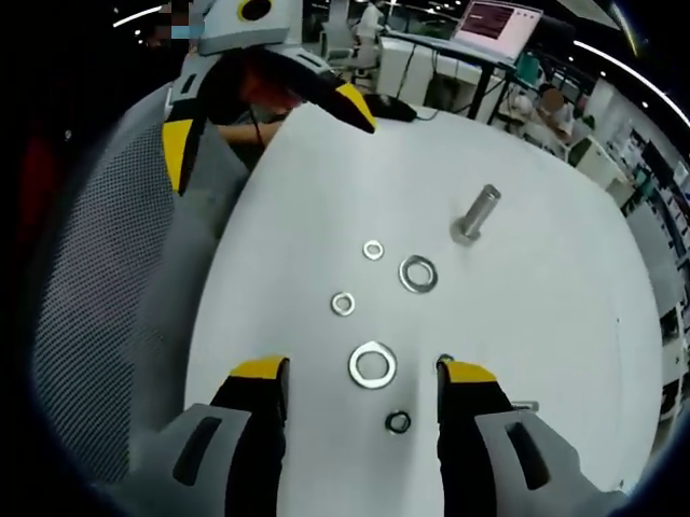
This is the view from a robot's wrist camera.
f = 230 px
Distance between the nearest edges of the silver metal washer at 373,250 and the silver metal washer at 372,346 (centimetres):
7.2 centimeters
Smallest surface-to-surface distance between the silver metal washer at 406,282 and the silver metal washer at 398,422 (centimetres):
9.7 centimeters
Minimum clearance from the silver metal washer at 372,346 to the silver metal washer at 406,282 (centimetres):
5.2 centimeters
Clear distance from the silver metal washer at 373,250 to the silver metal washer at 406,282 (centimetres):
1.8 centimeters
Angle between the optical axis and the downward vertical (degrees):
30°
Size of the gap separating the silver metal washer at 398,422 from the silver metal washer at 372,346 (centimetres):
2.0 centimeters
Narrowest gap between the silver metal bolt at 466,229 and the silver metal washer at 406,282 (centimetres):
4.6 centimeters
